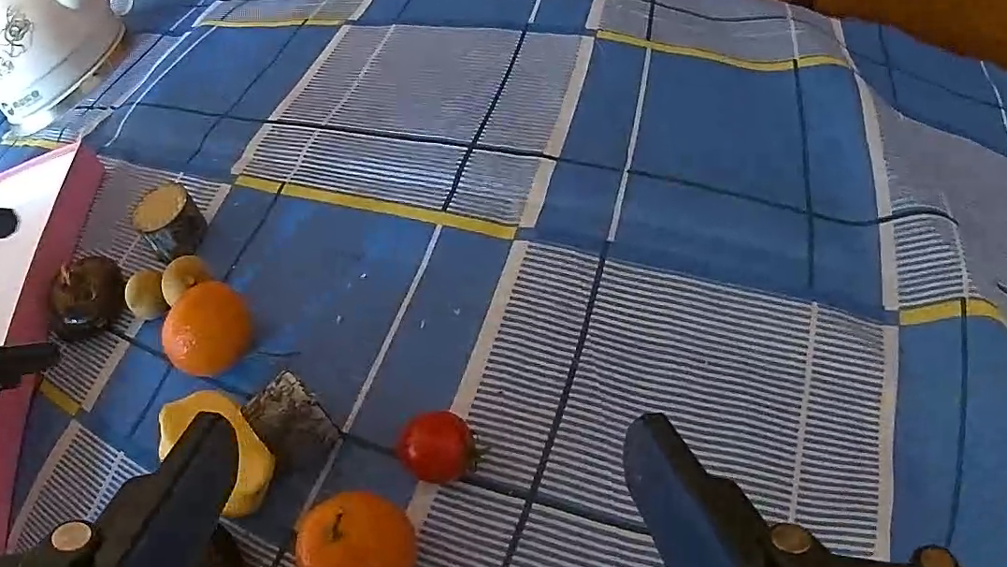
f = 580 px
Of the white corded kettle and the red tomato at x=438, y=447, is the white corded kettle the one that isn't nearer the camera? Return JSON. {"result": "yes"}
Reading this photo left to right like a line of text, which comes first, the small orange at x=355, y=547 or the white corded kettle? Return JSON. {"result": "the white corded kettle"}
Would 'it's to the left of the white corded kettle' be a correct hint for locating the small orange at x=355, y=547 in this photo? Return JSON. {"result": "no"}
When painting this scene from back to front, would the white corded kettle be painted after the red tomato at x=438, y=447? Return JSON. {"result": "no"}
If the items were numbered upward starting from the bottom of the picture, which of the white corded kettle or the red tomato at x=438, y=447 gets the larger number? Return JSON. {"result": "the white corded kettle"}
